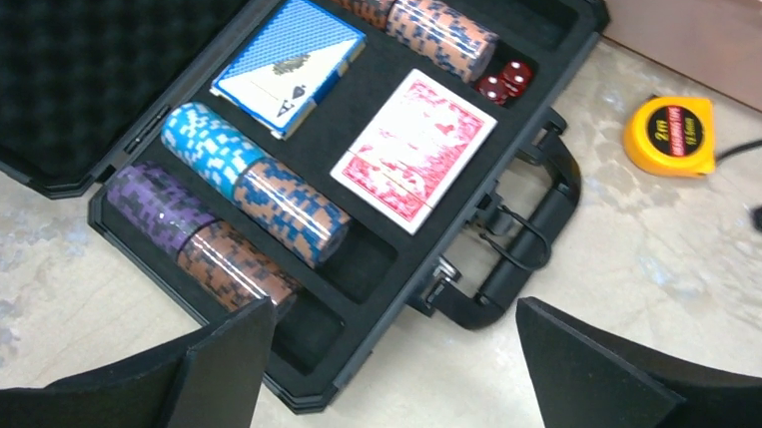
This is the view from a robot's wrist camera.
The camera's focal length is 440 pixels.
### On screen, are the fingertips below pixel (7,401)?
Nope

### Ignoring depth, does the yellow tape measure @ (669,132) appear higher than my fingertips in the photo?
Yep

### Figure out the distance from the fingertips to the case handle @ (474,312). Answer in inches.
Roughly 5.7 inches

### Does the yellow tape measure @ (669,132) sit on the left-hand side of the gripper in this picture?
Nope

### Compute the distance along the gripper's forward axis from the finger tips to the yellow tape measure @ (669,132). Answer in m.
Roughly 0.170 meters

